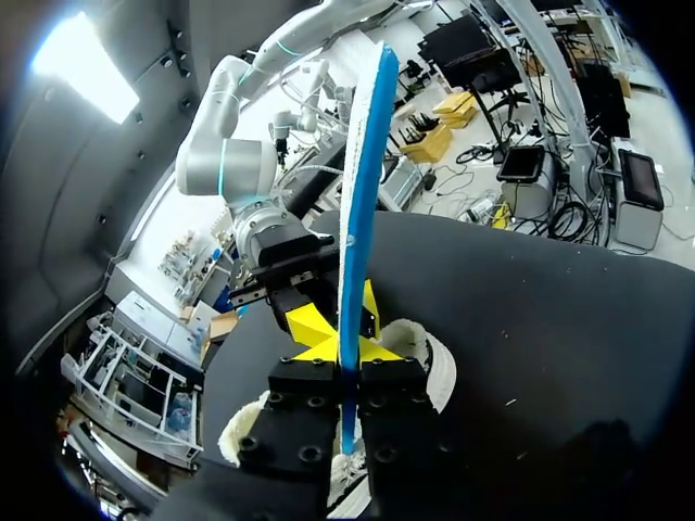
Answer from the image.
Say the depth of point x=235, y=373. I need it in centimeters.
roughly 42.4 centimetres
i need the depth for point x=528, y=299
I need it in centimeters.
roughly 14.3 centimetres
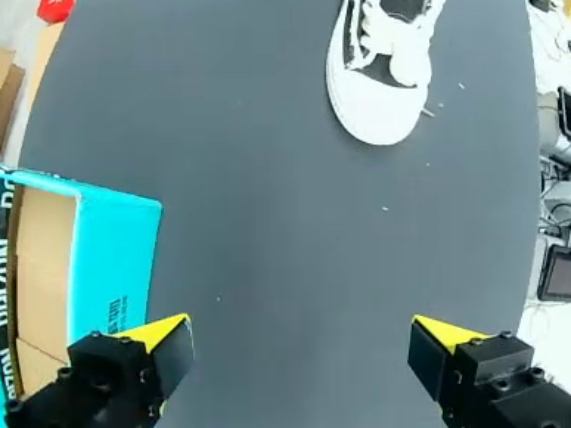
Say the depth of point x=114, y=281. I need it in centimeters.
roughly 22.2 centimetres
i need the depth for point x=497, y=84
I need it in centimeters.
roughly 31.2 centimetres
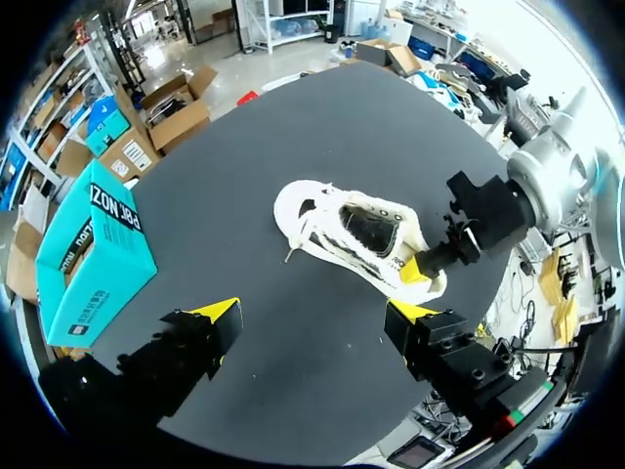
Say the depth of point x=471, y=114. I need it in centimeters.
roughly 76.7 centimetres
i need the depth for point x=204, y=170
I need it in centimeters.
roughly 34.4 centimetres
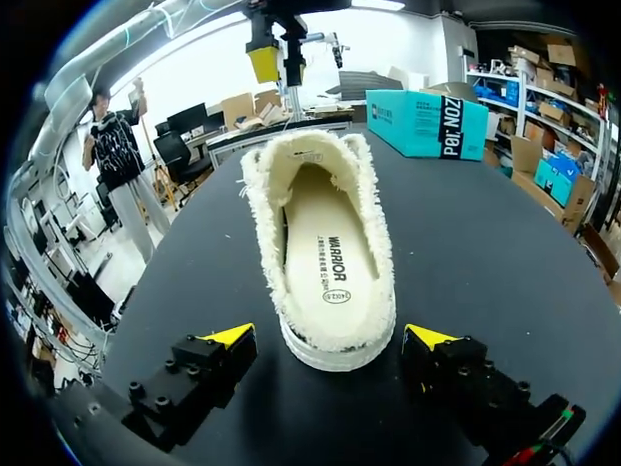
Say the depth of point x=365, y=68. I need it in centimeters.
roughly 236.7 centimetres
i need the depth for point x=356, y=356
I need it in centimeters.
roughly 9.8 centimetres
